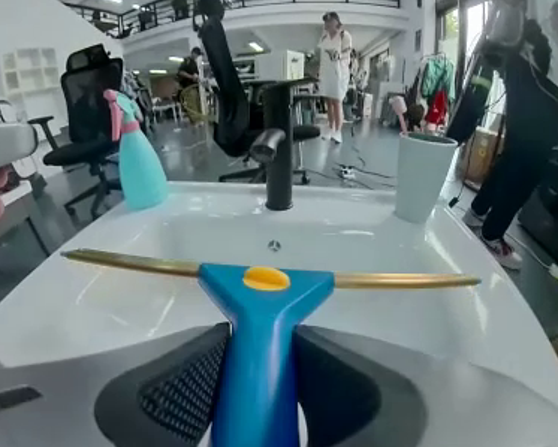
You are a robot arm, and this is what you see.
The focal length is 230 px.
Which is further off, the surface at (401,75) or the surface at (465,159)?
A: the surface at (465,159) B: the surface at (401,75)
Answer: B
How far away does the surface at (353,30) sit from the point where this was shot?
A: 3.4 meters B: 9.6 meters C: 6.8 meters D: 4.8 meters
Answer: D
Which has the lower depth value, the surface at (114,94) or the surface at (183,41)?
A: the surface at (183,41) B: the surface at (114,94)
Answer: B
distance from the surface at (114,94) to the surface at (465,159)?
A: 5.1 meters B: 1.9 meters C: 1.2 meters D: 3.2 meters
Answer: D
depth of the surface at (307,30)
A: 2.4 meters B: 5.0 meters
Answer: B
